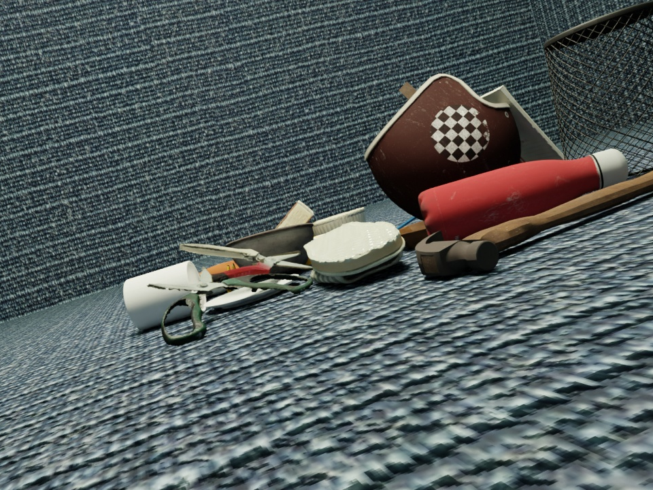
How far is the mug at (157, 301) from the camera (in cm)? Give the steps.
Opposite edges: (124, 303), (199, 281)
Physical size across the view ≈ 11.1 cm
Apparent size = √((199 - 124)² + (303 - 281)²) = 78 px
Focal length ≈ 620 px
Depth = focal length × physical size / apparent size = 620 × 11.1 / 78 = 88.2 cm
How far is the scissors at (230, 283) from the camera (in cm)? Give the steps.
Opposite edges: (157, 288), (300, 275)
Physical size across the view ≈ 16.5 cm
Apparent size = √((300 - 157)² + (288 - 275)²) = 144 px
Depth = focal length × physical size / apparent size = 620 × 16.5 / 144 = 71.0 cm
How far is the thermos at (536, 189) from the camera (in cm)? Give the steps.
Opposite edges: (423, 221), (627, 161)
Physical size across the view ≈ 25.3 cm
Apparent size = √((627 - 423)² + (221 - 161)²) = 213 px
Depth = focal length × physical size / apparent size = 620 × 25.3 / 213 = 73.6 cm
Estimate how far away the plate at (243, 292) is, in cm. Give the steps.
Opposite edges: (204, 308), (293, 281)
Physical size across the view ≈ 12.7 cm
Apparent size = √((293 - 204)² + (308 - 281)²) = 93 px
Depth = focal length × physical size / apparent size = 620 × 12.7 / 93 = 84.7 cm
